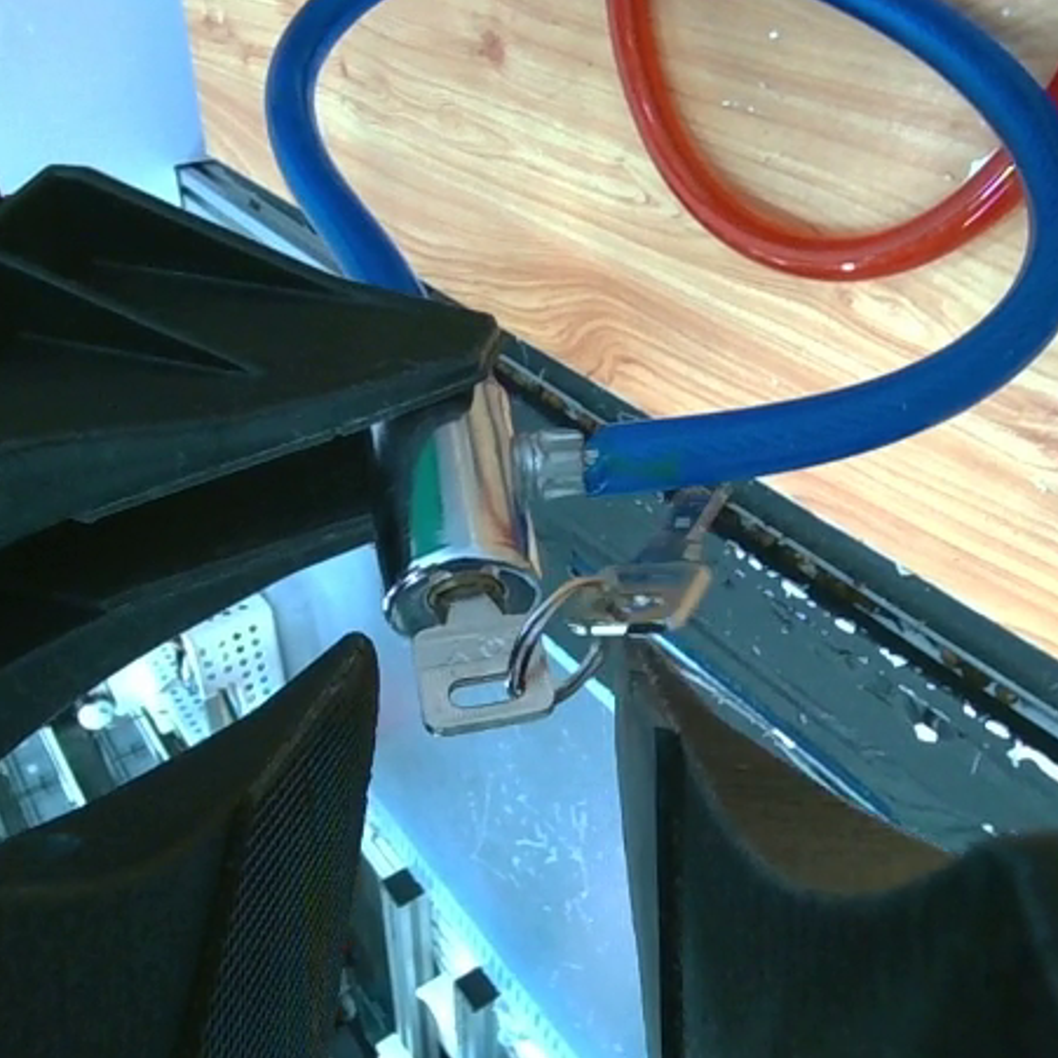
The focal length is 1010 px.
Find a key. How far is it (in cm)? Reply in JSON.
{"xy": [463, 650], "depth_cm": 14.5}
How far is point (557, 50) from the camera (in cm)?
35.9
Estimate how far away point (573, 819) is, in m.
0.552
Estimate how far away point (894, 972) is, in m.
0.043
